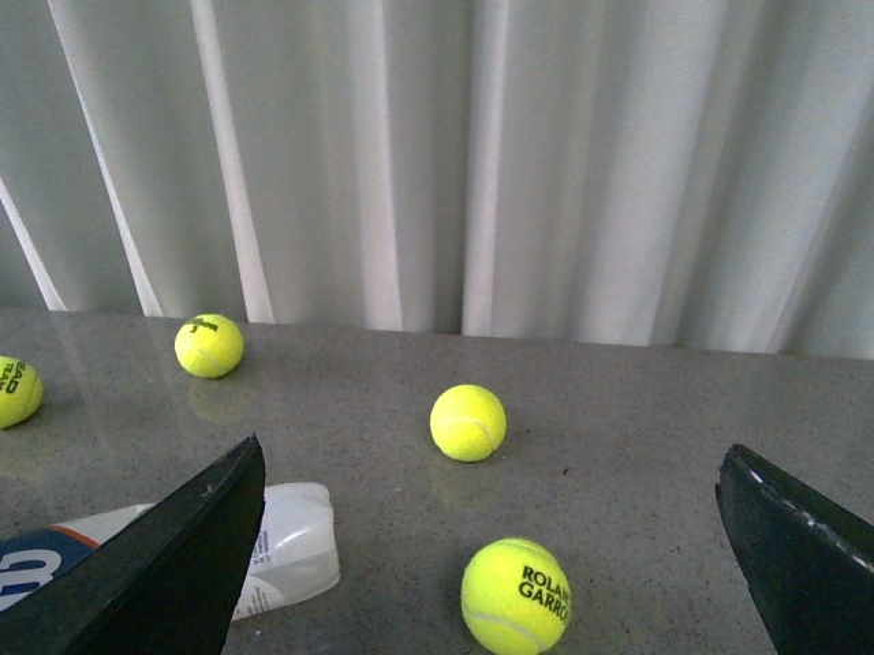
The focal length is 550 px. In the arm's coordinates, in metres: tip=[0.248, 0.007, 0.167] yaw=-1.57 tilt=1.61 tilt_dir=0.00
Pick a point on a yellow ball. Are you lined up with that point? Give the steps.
Yellow ball: at (514, 586)
Spot straight below the gripper: below the image
Gap right in the image: about 0.030 m
Gap up in the image: about 0.126 m
Image right, in the arm's axes = (cos(yaw), sin(yaw)) = (cos(-1.57), sin(-1.57)) = (0.001, -1.000)
Image up, in the arm's axes = (-sin(yaw), cos(yaw)) = (1.000, 0.001)
Move = gap right * image right + gap up * image up = 0.030 * (0.001, -1.000) + 0.126 * (1.000, 0.001) = (0.126, -0.030) m
Goal = tip + move = (0.248, 0.007) + (0.126, -0.030) = (0.374, -0.023) m
Length of the move = sqrt(0.126^2 + (-0.030)^2) = 0.130 m
Lined up (within 0.02 m)? 0.130 >= 0.02, so no
